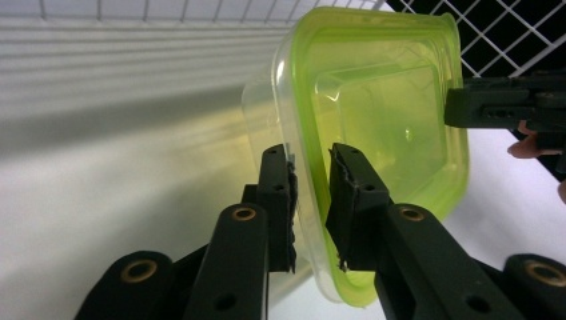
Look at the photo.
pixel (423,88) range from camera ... 18.5 cm
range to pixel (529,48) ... 24.9 cm
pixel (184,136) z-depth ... 15.2 cm
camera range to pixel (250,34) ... 22.9 cm
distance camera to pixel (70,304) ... 9.7 cm
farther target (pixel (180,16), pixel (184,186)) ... Pixel (180,16)
